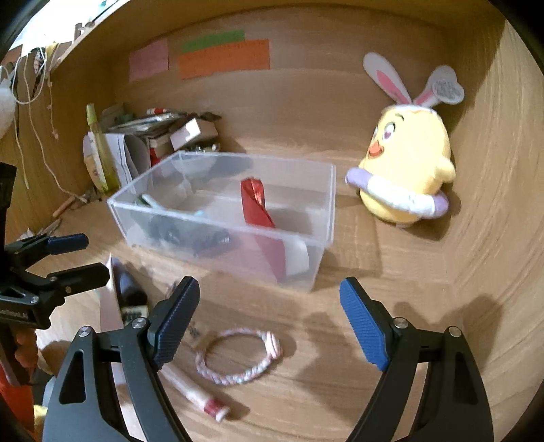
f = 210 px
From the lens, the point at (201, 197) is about 34.9 cm away.
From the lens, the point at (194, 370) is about 13.8 cm away.
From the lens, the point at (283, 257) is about 17.8 cm away.
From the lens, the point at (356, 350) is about 14.9 cm away.
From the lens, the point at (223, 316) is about 18.2 cm away.
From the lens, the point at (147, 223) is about 20.8 cm away.
